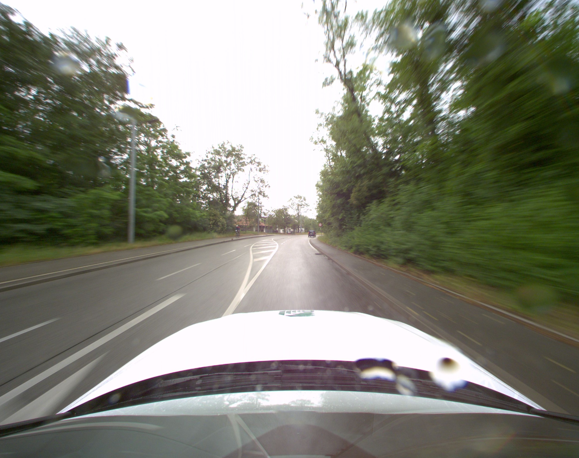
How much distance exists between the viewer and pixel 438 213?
6193 mm

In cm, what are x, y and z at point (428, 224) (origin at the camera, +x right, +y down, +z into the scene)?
(411, -9, 658)

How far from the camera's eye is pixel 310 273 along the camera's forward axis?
7541mm

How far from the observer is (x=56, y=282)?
6082 mm

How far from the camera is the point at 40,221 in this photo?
34.0 feet

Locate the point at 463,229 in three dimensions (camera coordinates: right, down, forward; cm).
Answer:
(422, 4, 536)

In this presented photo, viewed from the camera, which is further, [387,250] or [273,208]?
[273,208]

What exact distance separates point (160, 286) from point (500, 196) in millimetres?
8963

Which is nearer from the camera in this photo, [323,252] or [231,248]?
[323,252]

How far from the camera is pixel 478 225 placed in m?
4.63

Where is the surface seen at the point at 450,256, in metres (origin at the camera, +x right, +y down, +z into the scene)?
(3.80, 0.68, 5.24)

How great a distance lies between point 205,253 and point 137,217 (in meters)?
6.89

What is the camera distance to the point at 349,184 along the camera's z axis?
59.5 ft

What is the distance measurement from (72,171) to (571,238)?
20623mm

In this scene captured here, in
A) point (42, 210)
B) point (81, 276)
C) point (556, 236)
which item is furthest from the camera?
point (42, 210)

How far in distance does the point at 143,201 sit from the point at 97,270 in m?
9.94

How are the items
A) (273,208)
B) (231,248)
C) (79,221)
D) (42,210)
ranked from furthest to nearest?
(273,208) > (231,248) > (79,221) > (42,210)

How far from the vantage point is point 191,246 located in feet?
53.3

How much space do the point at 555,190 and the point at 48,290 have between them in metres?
11.3

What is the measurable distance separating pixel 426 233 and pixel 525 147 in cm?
289

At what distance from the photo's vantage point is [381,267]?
7.70 meters

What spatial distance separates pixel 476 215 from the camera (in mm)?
5456

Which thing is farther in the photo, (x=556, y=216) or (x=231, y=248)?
(x=231, y=248)
